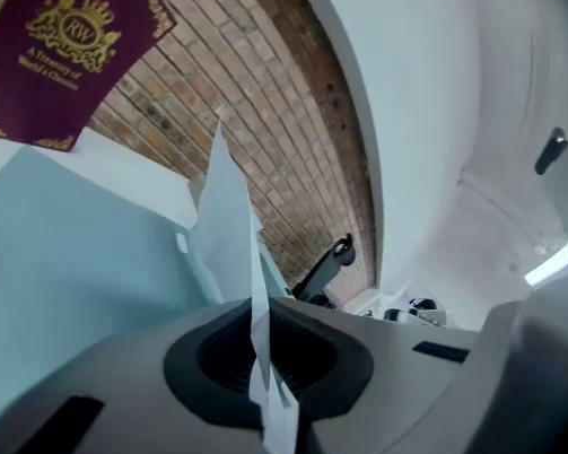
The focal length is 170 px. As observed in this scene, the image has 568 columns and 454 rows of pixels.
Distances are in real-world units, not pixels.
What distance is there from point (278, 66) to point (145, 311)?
27.98 inches

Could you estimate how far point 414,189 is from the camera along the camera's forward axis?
1.10 m

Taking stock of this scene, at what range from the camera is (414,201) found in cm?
122.4

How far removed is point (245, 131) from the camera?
0.54 m

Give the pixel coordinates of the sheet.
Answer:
(229, 221)

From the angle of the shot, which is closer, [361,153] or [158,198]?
[158,198]

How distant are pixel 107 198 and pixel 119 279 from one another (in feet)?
0.38

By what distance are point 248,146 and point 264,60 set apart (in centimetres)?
30.6

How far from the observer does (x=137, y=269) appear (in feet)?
0.47

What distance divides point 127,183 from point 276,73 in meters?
0.57

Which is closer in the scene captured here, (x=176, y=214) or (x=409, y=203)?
(x=176, y=214)

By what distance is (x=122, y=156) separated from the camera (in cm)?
20.9

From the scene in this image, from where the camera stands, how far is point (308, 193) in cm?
86.4

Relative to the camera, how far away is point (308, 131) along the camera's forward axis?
0.65m

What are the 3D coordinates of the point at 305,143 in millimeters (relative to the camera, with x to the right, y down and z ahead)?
(98, -349, 677)

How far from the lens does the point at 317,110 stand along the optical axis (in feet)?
1.97

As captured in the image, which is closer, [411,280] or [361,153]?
[361,153]

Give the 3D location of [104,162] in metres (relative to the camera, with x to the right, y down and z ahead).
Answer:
(-0.269, -0.097, 0.162)
